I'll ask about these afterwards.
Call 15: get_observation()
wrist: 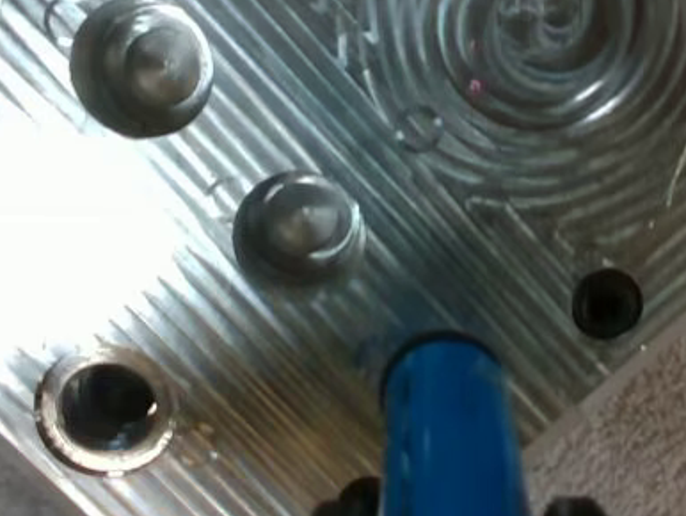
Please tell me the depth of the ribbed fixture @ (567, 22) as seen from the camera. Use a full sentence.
The ribbed fixture @ (567, 22) appears at a camera distance of 5.8 inches.
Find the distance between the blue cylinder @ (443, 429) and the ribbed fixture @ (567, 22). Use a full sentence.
Measured in 3D, the distance from the blue cylinder @ (443, 429) to the ribbed fixture @ (567, 22) is 2.5 inches.
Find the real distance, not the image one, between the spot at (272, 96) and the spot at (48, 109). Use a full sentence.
The real-world distance between the spot at (272, 96) and the spot at (48, 109) is approximately 1.2 inches.
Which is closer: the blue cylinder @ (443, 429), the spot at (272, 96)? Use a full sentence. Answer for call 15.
In the comparison between the blue cylinder @ (443, 429) and the spot at (272, 96), the closer to the camera is the blue cylinder @ (443, 429).
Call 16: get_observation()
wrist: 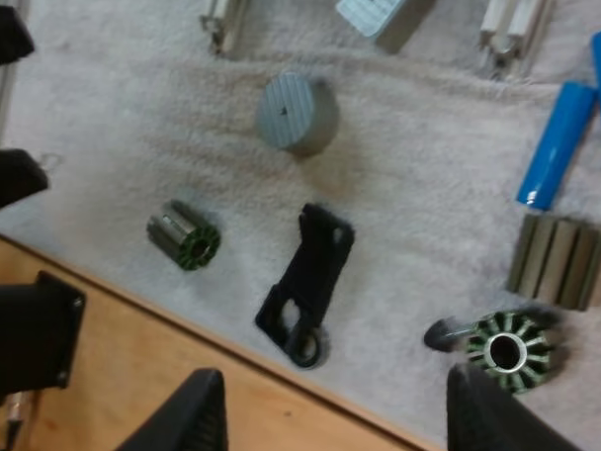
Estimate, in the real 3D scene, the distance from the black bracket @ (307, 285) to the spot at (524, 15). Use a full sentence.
The black bracket @ (307, 285) and the spot at (524, 15) are 7.9 inches apart.
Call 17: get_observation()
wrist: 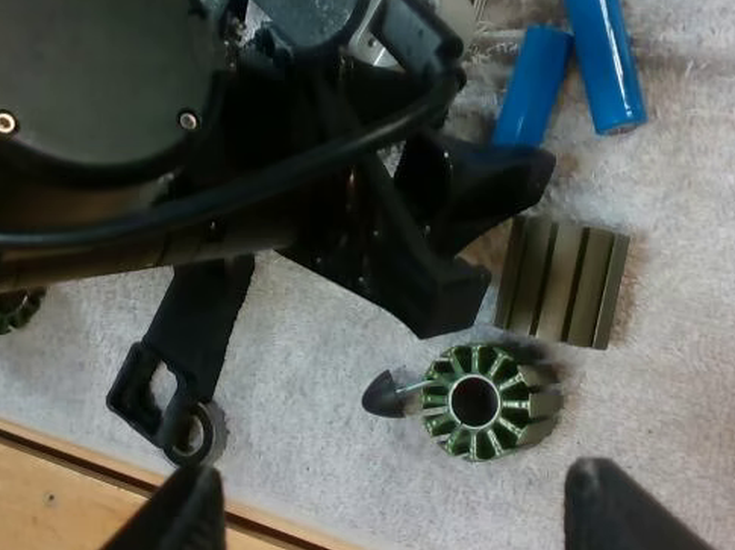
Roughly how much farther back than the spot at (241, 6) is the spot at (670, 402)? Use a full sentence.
Subtracting the depth of the spot at (241, 6) from that of the spot at (670, 402) gives 3.9 inches.
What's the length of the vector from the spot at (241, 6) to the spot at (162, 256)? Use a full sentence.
The real-world distance between the spot at (241, 6) and the spot at (162, 256) is approximately 2.5 inches.
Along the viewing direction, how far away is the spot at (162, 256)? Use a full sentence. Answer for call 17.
Looking through the camera, the spot at (162, 256) is about 9.1 inches away.
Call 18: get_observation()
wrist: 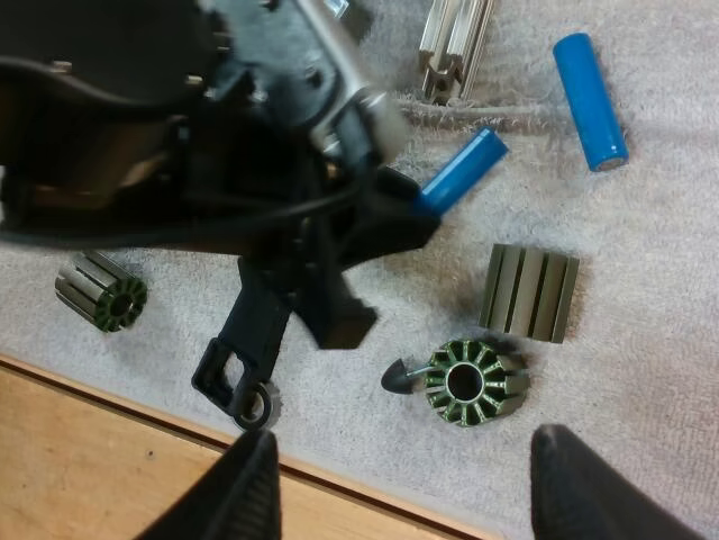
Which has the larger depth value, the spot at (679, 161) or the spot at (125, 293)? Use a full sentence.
Comparing how far the spot at (679, 161) and the spot at (125, 293) are from the camera, the farther is the spot at (125, 293).
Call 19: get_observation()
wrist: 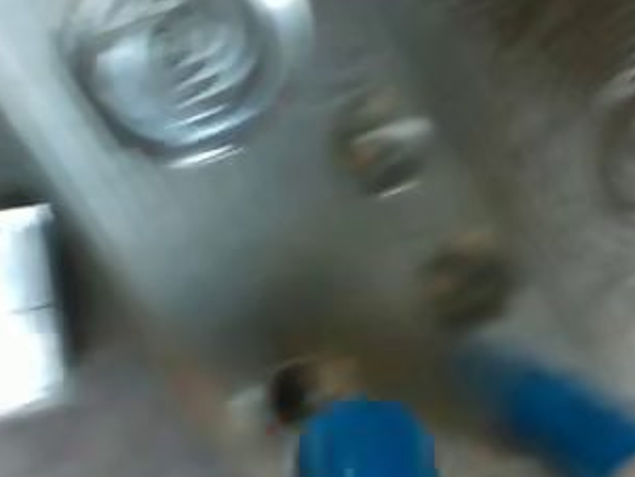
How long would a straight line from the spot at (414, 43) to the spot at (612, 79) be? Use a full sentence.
The direct distance between the spot at (414, 43) and the spot at (612, 79) works out to 1.5 inches.
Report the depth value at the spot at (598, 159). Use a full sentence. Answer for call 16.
The depth of the spot at (598, 159) is 12.1 inches.
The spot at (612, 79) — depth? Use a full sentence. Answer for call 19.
From the lens, the spot at (612, 79) is about 9.2 inches away.
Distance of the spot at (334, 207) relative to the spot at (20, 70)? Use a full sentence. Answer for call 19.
The spot at (20, 70) and the spot at (334, 207) are 2.3 inches apart.
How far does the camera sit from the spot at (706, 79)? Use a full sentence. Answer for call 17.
By my estimate, the spot at (706, 79) is 12.8 inches from the camera.
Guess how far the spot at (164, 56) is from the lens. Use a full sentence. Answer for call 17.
The depth of the spot at (164, 56) is 7.6 inches.
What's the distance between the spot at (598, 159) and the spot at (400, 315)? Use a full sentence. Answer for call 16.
Measured point to point, the spot at (598, 159) and the spot at (400, 315) are 5.5 inches apart.
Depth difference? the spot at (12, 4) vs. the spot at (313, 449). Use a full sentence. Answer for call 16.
The range offset of the spot at (12, 4) beyond the spot at (313, 449) is 10.2 inches.
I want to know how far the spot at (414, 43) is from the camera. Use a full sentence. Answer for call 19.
The range from the camera to the spot at (414, 43) is 8.9 inches.
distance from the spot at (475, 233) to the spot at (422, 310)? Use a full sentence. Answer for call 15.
The distance from the spot at (475, 233) to the spot at (422, 310) is 0.5 inches.
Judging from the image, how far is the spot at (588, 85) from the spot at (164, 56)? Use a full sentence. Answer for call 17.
distance from the spot at (588, 85) to the spot at (164, 56) is roughly 7.3 inches
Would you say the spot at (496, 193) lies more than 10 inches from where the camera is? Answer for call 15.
No.
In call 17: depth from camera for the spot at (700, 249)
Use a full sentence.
Relative to the camera, the spot at (700, 249) sits at a depth of 12.7 inches.
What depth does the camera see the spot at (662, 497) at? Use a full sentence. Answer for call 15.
Relative to the camera, the spot at (662, 497) sits at a depth of 8.8 inches.
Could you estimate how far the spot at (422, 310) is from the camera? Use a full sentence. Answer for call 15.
The spot at (422, 310) appears at a camera distance of 6.0 inches.
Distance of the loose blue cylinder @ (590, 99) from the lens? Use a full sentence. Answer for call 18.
The distance between the lens and the loose blue cylinder @ (590, 99) is 12.5 inches.
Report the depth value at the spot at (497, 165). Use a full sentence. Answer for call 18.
The estimated depth of the spot at (497, 165) from the camera is 13.9 inches.
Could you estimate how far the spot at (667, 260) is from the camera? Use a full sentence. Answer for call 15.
The estimated depth of the spot at (667, 260) from the camera is 6.1 inches.
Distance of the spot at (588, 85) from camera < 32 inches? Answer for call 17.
Yes.
